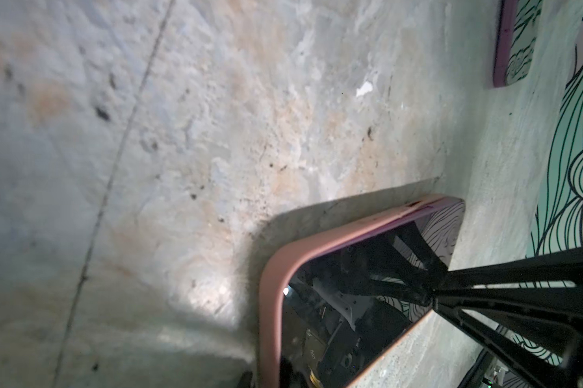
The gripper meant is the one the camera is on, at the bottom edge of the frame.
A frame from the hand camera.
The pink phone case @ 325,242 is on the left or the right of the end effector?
right
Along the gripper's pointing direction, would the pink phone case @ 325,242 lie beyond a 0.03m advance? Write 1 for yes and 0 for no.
0
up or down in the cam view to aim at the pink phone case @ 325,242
up
